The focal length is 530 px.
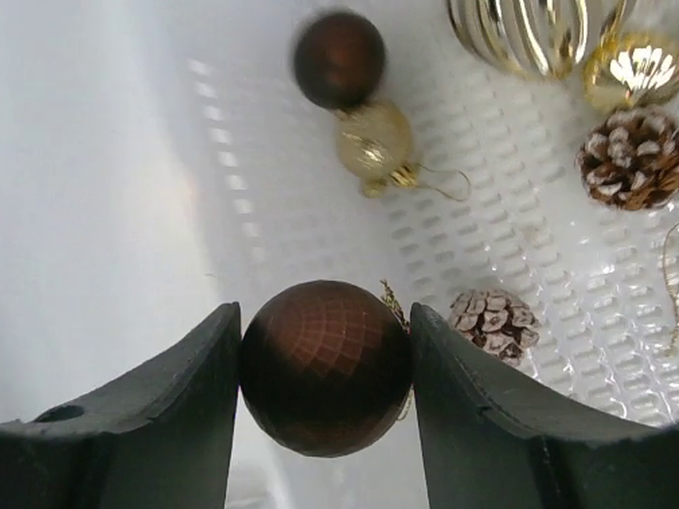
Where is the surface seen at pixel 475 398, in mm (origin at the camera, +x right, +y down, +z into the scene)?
(21, 22, 82)

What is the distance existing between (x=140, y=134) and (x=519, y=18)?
0.802 feet

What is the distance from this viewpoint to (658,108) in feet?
0.707

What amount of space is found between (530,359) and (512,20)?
156mm

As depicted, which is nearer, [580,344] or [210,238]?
[580,344]

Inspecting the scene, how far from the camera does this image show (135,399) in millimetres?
78

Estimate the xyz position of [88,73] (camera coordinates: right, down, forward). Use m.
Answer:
(-0.172, -0.124, 0.355)

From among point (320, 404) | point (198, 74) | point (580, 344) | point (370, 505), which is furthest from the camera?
point (198, 74)

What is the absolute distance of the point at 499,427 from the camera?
0.067 meters

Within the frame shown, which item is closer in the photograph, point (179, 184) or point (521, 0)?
point (521, 0)

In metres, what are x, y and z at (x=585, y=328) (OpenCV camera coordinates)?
(0.118, 0.035, 0.253)

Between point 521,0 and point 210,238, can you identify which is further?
point 210,238

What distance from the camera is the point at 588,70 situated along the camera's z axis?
0.222 metres

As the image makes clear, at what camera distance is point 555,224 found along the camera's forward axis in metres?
0.255

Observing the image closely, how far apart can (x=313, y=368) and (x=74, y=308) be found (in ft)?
1.026

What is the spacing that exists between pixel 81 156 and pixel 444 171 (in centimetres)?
25.1

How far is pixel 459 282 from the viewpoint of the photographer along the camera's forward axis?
0.271m

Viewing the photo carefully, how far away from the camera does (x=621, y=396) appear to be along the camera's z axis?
0.248 meters

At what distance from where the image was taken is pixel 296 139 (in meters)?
0.303

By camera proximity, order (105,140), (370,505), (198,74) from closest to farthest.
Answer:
(370,505)
(198,74)
(105,140)

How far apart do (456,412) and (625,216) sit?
0.210 m

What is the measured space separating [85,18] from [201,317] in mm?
221

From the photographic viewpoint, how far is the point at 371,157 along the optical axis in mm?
254
